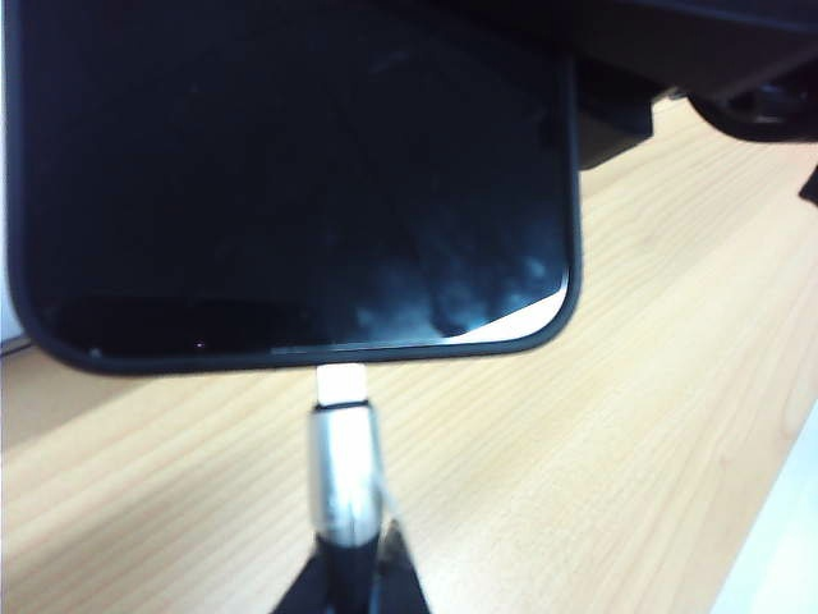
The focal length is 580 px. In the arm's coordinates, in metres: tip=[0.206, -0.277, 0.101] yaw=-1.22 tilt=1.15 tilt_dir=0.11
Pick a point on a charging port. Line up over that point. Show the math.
Charging port: at (341, 357)
Spot straight below the gripper: (246, 593)
Error right in the image ≈ -0.016 m, ignoring height (the point only appears right of the landing spot because of the viewpoint)
Error up in the image ≈ 0.018 m
Image right, in the arm's axes = (cos(yaw), sin(yaw)) = (cos(-1.22), sin(-1.22)) = (0.344, -0.939)
Image up, in the arm's axes = (-sin(yaw), cos(yaw)) = (0.939, 0.344)
Move = error right × image right + error up × image up = -0.016 × (0.344, -0.939) + 0.018 × (0.939, 0.344) = (0.011, 0.021) m
Goal = tip + move = (0.206, -0.277) + (0.011, 0.021) = (0.217, -0.256) m
Distance to move = √(0.011² + 0.021²) = 0.024 m
Lined up already (within 0.02 m)? 0.024 ≥ 0.02, so no
